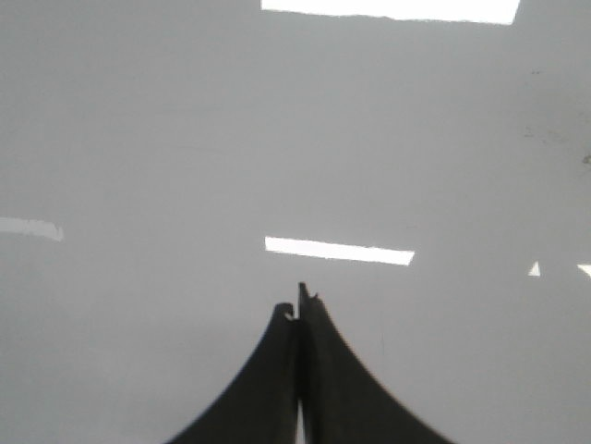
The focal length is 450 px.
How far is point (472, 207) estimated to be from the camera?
0.381 meters

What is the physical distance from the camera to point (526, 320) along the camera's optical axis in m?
0.365

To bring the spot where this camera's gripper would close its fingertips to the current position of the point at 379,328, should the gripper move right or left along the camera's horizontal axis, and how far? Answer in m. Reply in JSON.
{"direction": "right", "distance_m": 0.067}

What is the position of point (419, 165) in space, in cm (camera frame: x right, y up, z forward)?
(10.8, 3.9, 38.8)

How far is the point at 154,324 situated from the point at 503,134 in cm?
33.1

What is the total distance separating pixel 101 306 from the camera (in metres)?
0.372

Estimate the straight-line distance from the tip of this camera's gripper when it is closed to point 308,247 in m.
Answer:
0.262

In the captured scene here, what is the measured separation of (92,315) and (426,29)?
0.374 metres

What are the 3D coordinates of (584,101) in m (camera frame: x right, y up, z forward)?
(0.249, 0.094, 0.391)

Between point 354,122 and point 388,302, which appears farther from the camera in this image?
point 354,122

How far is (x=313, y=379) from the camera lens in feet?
0.275

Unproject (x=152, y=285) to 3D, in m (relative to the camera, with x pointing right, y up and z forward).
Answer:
(-0.115, -0.061, 0.375)

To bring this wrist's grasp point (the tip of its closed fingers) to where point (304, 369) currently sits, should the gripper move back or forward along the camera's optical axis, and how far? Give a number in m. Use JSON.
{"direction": "back", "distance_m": 0.029}

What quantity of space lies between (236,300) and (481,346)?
0.650 ft

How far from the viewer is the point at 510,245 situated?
14.76 inches

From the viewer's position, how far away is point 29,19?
0.416m

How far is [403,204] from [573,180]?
142mm

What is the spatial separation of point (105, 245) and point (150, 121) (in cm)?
11.3

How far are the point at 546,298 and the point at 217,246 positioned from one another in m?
0.269

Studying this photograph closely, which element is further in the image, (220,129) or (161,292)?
(220,129)

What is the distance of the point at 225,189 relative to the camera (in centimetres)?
38.9

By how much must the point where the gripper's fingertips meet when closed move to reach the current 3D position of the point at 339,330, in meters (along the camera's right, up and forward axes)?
(0.035, -0.064, 0.250)

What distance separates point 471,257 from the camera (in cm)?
37.4

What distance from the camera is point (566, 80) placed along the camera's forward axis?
1.295ft
